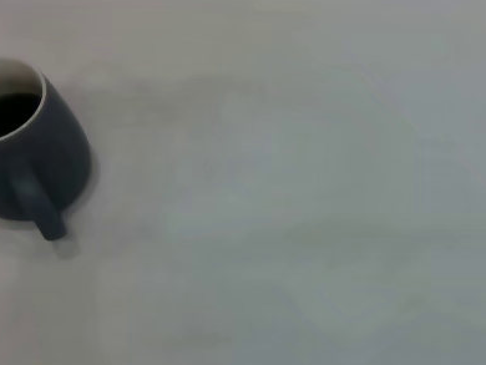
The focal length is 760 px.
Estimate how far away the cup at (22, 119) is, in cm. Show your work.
Physical size ≈ 10.8 cm
Endpoints: (22, 62), (22, 221)
Size in the image = 221 - 62 = 159 px
Depth = focal length × physical size / size in the image = 760 × 10.8 / 159 = 51.6 cm
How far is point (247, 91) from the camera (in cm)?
61.4
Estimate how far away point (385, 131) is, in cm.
59.5
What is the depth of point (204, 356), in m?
0.500
